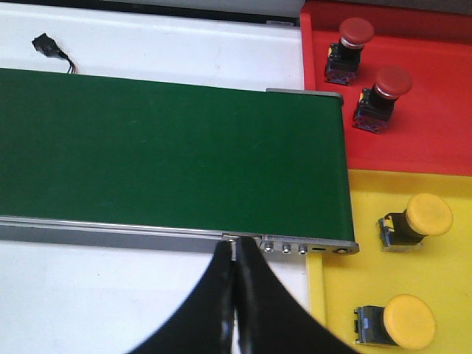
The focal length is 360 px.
The remaining forward travel before the fingers are even with the red tray at column 442, row 141 is 32.0 cm.
To be in line with the yellow tray at column 332, row 296, the fingertips should slide 8.8 cm to the right.
Depth-wise, along the approach, the yellow tray at column 332, row 296 lies in front of the fingers by 18.2 cm.
In the photo, the red tray at column 442, row 141 is found to the right of the gripper.
